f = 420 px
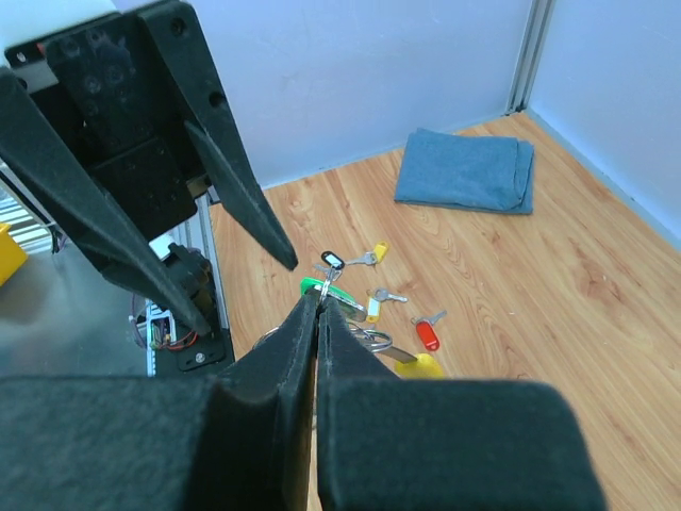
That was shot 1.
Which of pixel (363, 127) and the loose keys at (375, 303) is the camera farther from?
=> pixel (363, 127)
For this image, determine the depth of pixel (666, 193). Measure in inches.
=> 26.3 inches
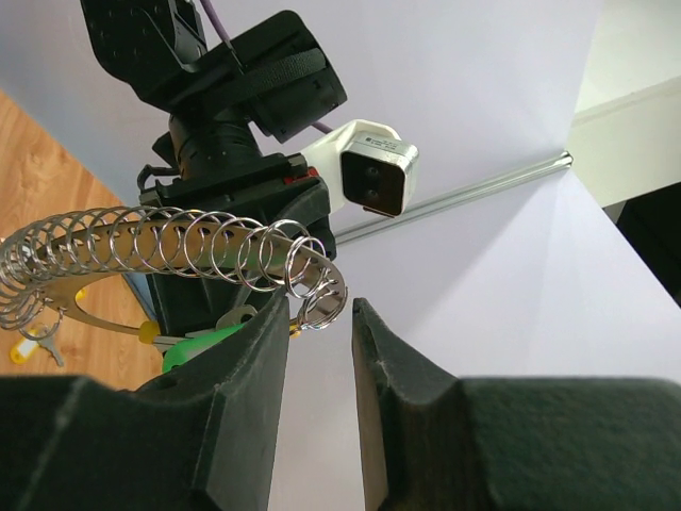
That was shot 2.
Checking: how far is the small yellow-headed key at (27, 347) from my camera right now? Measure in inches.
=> 18.7 inches
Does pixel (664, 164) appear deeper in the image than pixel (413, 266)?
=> yes
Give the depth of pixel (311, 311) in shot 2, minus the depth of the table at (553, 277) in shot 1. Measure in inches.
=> -19.1 inches
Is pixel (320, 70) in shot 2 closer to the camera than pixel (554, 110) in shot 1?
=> yes
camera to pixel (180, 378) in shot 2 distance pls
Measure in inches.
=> 3.0 inches
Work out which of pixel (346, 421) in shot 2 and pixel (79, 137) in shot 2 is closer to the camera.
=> pixel (79, 137) in shot 2
